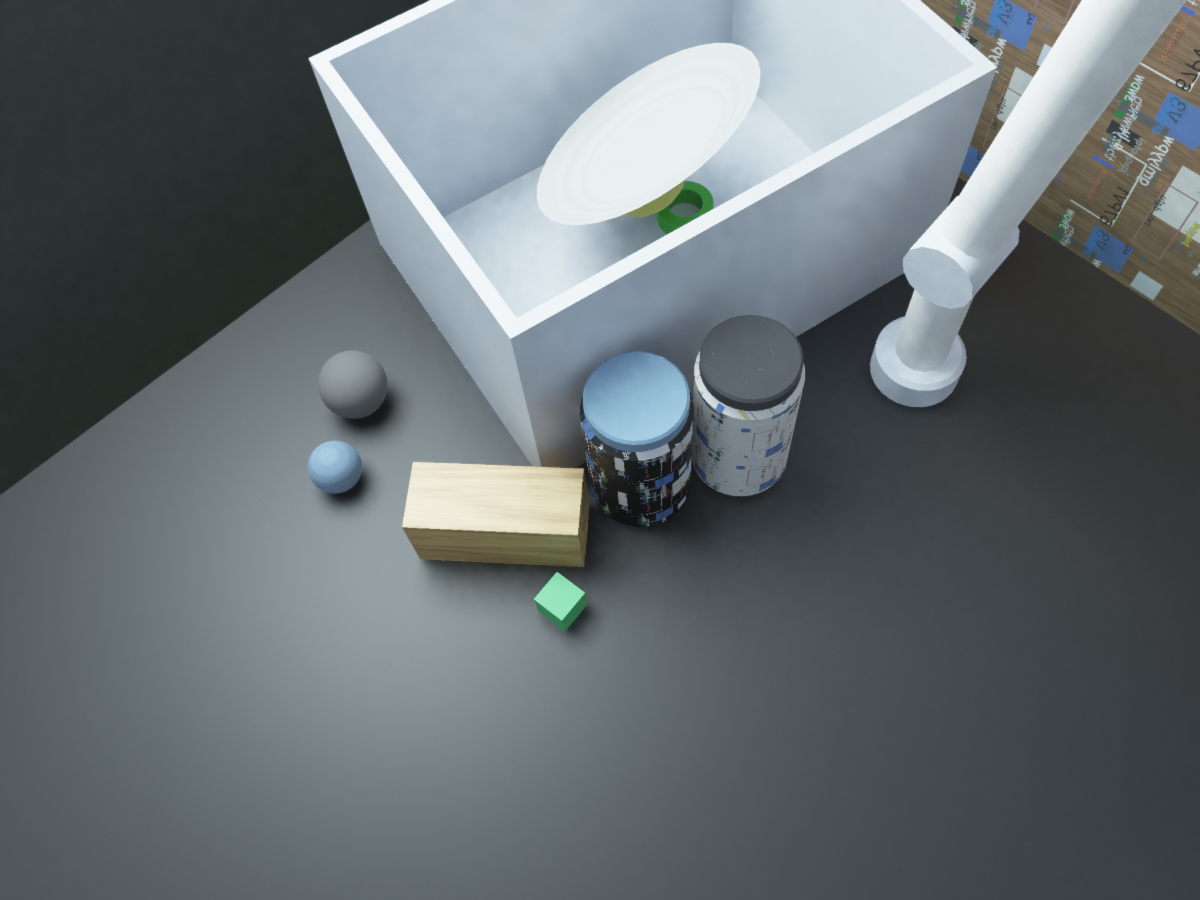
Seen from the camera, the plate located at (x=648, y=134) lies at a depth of eighty-seven centimetres.
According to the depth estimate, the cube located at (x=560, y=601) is eighty centimetres from the camera.
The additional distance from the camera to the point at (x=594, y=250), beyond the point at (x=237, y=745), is eighteen centimetres.
